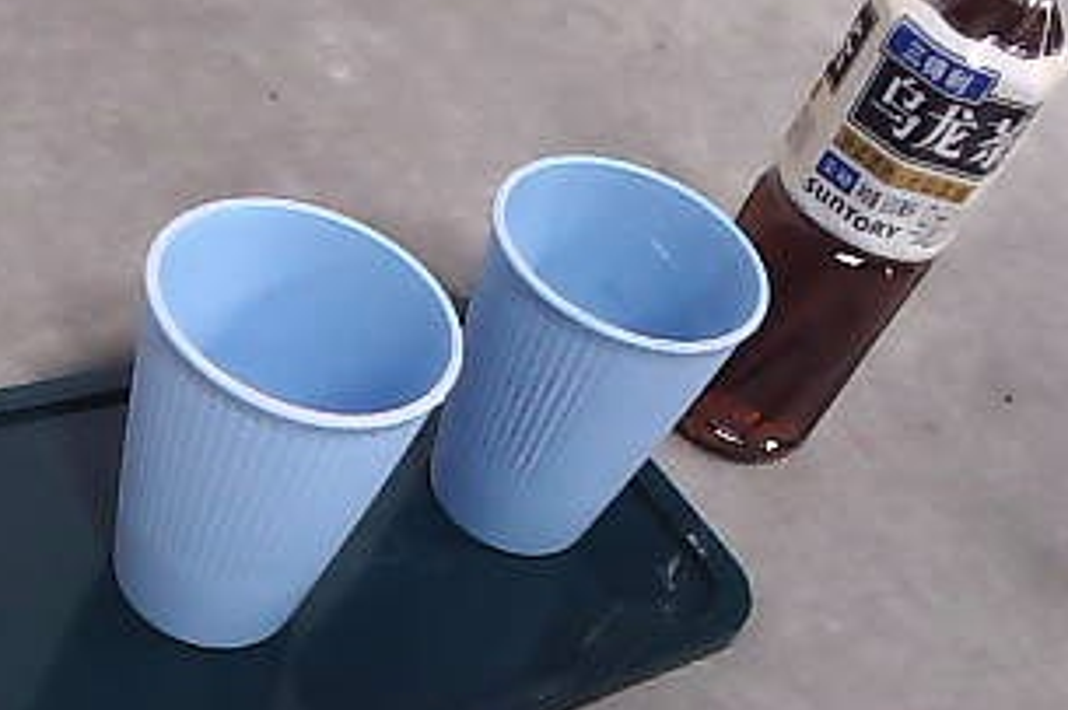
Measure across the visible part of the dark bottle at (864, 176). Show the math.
Physical size ≈ 5.9 cm
Opposite edges: (793, 127), (951, 236)
Apparent size = √((951 - 793)² + (236 - 127)²) = 192 px
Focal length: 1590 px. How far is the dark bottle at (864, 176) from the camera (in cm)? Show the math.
Distance = focal length × physical size / apparent size = 1590 × 5.9 / 192 = 48.9 cm
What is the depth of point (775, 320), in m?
0.53
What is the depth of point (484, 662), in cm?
48.4
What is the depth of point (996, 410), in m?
0.66
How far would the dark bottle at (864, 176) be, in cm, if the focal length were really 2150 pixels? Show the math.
Distance = focal length × physical size / apparent size = 2150 × 5.9 / 192 = 66.1 cm
